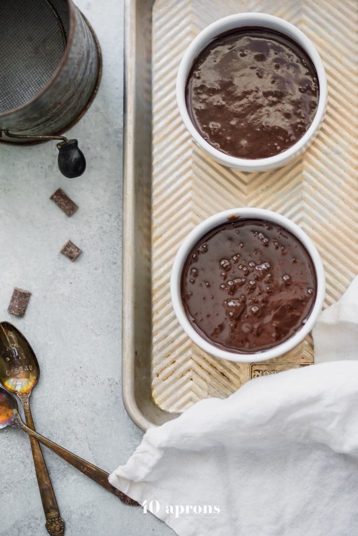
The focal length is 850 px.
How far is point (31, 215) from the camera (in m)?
0.547
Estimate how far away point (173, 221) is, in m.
0.520
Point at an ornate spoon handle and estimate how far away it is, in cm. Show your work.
Location: (78, 463)
Opposite edges: (15, 419), (137, 504)
Size in pixels = sqrt((137 - 15)^2 + (504 - 419)^2) = 149 px
Actual size: about 9.4 cm
Distance from the camera = focal length * actual size / size in pixels = 850 * 9.4 / 149 = 53.6 cm
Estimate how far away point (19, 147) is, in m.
0.548
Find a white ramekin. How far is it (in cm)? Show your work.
Location: (238, 24)
Opposite edges: (233, 15), (270, 169)
Size in pixels = sqrt((270 - 233)^2 + (169 - 15)^2) = 158 px
Actual size: about 9.1 cm
Distance from the camera = focal length * actual size / size in pixels = 850 * 9.1 / 158 = 49.0 cm
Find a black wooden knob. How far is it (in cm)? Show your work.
Location: (71, 159)
Opposite edges: (67, 141), (74, 177)
Size in pixels = sqrt((74 - 67)^2 + (177 - 141)^2) = 37 px
Actual size: about 2.2 cm
Distance from the camera = focal length * actual size / size in pixels = 850 * 2.2 / 37 = 50.5 cm
